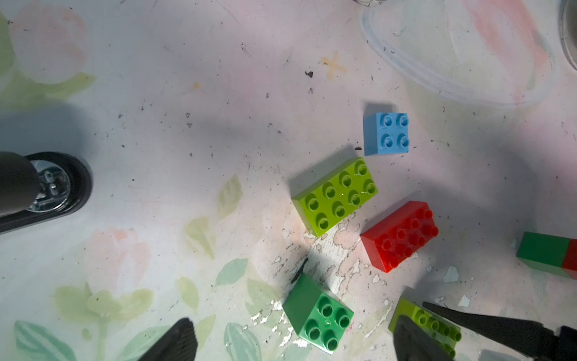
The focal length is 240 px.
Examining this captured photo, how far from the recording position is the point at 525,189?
0.900ft

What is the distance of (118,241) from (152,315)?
0.054 m

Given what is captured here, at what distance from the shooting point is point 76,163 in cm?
15.2

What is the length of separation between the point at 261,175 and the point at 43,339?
0.554 ft

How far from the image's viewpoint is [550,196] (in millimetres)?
287

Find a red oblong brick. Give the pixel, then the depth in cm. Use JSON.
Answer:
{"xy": [399, 235], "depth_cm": 20.1}

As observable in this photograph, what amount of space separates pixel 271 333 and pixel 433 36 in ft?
0.981

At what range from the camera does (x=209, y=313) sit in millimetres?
177

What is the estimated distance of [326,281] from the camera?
20.4cm

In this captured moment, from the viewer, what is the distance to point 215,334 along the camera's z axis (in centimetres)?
17.8

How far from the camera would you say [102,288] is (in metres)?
0.158

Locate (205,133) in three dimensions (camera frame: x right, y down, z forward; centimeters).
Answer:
(-6.1, -3.2, 17.6)

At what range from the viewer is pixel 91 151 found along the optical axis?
0.514 ft

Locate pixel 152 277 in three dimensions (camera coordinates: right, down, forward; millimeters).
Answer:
(-95, 63, 166)

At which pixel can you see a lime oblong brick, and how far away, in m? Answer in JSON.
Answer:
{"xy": [336, 195], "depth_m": 0.184}

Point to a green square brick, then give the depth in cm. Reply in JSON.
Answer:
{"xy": [319, 314], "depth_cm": 15.9}

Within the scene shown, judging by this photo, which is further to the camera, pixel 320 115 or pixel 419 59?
pixel 419 59

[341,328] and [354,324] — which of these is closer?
[341,328]

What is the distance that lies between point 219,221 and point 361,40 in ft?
0.621

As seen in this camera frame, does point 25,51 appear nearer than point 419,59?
Yes

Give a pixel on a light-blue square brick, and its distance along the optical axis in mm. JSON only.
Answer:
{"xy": [386, 134], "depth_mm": 197}
